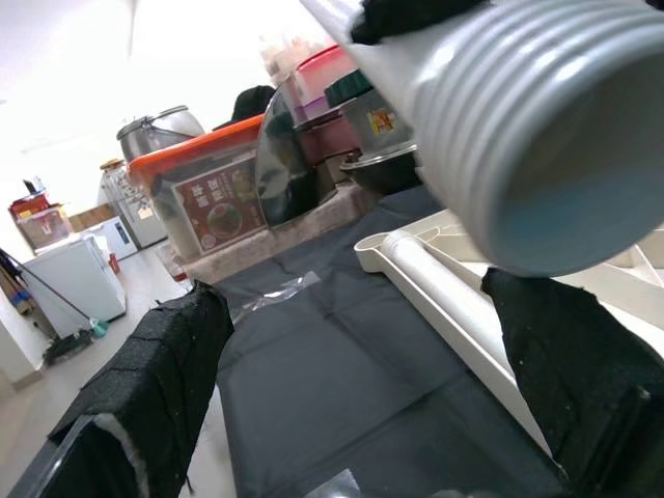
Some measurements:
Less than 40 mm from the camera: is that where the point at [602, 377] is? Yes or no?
no
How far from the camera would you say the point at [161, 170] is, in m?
The depth is 0.947 m.
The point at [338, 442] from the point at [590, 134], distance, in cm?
Estimated: 27.5 cm.
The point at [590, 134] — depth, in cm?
Somewhere near 6.4 cm.
